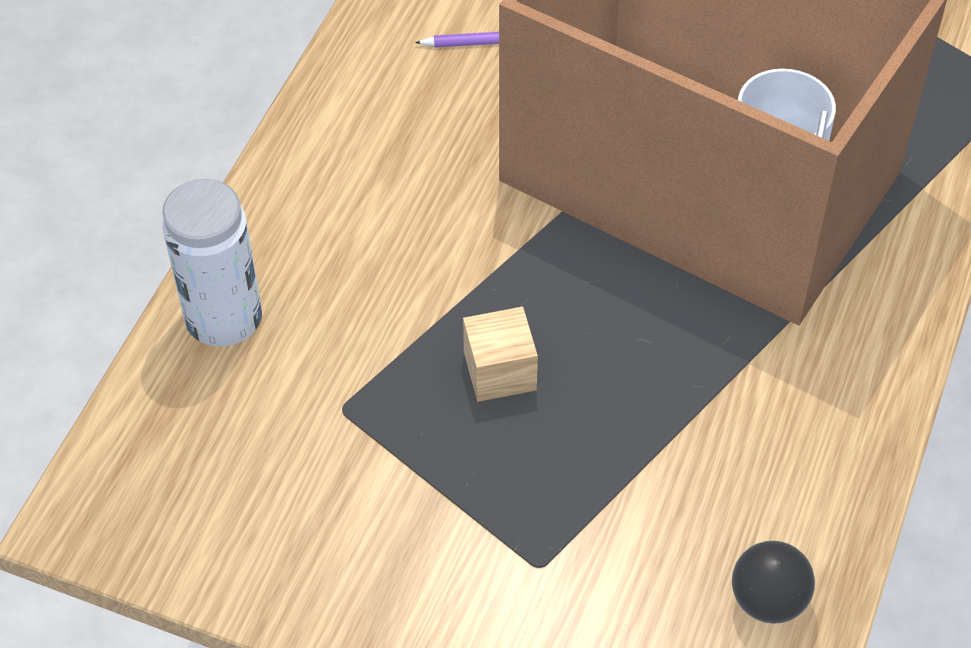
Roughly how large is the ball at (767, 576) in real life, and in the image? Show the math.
Real size ≈ 6.0 cm
Edges: (743, 552), (802, 611)
Size in the image = √((802 − 743)² + (611 − 552)²) = 83 px
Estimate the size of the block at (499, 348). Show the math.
Real size ≈ 6.9 cm
Edges: (492, 312), (508, 394)
Size in the image = √((508 − 492)² + (394 − 312)²) = 84 px
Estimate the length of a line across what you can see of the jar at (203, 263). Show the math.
Real size ≈ 6.4 cm
Edges: (172, 270), (252, 254)
Size in the image = √((252 − 172)² + (270 − 254)²) = 82 px
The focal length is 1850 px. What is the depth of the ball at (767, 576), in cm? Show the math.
Distance = focal length × real size / size in the image = 1850 × 6.0 / 83 = 133.7 cm
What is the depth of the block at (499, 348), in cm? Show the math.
Distance = focal length × real size / size in the image = 1850 × 6.9 / 84 = 152.0 cm
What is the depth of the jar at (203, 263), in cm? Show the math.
Distance = focal length × real size / size in the image = 1850 × 6.4 / 82 = 144.4 cm
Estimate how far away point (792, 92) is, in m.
1.62
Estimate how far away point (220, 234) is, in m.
1.44
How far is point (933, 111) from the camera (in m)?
1.71
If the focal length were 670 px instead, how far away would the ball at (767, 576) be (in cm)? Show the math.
Distance = focal length × real size / size in the image = 670 × 6.0 / 83 = 48.4 cm
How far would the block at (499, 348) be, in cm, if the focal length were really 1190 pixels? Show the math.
Distance = focal length × real size / size in the image = 1190 × 6.9 / 84 = 97.8 cm
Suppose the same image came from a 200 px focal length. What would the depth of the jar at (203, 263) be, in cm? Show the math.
Distance = focal length × real size / size in the image = 200 × 6.4 / 82 = 15.6 cm
